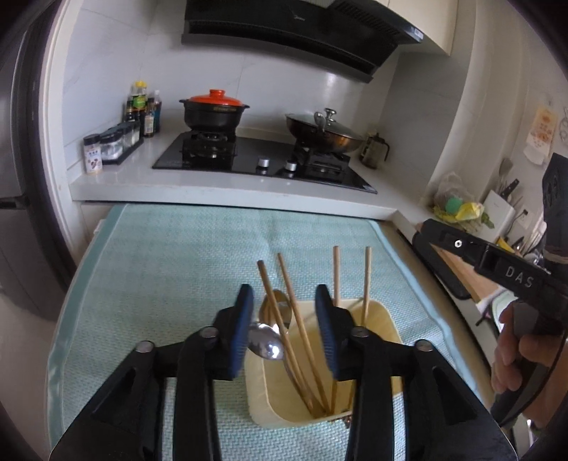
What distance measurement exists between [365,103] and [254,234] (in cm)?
100.5

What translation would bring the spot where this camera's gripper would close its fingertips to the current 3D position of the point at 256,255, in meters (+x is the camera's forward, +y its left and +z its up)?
(0.314, 0.052, -0.007)

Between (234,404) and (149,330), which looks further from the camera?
(149,330)

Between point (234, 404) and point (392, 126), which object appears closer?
point (234, 404)

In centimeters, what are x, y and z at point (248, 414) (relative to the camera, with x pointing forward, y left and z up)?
(20.8, 4.3, -23.0)

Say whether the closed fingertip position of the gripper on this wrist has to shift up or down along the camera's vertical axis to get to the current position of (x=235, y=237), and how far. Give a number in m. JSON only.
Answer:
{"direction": "up", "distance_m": 0.029}

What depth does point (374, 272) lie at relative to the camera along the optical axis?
49.1cm

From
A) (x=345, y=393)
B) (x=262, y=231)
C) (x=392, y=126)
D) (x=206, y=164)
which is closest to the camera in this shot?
(x=345, y=393)

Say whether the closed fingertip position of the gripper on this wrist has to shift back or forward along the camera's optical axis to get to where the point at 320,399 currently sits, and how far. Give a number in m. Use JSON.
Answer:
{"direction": "forward", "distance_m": 0.091}

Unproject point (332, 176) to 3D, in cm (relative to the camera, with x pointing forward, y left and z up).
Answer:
(75.8, -18.2, 21.3)

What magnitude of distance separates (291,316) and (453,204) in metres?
0.853

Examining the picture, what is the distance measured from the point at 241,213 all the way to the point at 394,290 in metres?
0.419

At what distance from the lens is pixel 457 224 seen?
704 millimetres

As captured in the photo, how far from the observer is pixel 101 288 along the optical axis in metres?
0.279

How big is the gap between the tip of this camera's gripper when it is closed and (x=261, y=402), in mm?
118

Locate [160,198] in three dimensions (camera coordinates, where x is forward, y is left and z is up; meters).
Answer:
(0.485, 0.304, 0.091)

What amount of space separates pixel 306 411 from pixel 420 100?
119.3cm

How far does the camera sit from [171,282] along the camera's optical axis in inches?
13.48

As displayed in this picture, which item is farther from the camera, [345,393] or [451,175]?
[451,175]

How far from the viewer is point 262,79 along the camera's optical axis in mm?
824

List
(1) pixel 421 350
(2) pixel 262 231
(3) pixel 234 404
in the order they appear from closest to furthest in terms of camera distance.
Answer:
(1) pixel 421 350, (3) pixel 234 404, (2) pixel 262 231

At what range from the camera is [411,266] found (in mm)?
549

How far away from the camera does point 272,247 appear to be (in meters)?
0.477

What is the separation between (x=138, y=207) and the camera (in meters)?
0.464

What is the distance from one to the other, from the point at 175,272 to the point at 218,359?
1.115 feet

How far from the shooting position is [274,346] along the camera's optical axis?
0.181 m

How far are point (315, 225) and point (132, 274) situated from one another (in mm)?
449
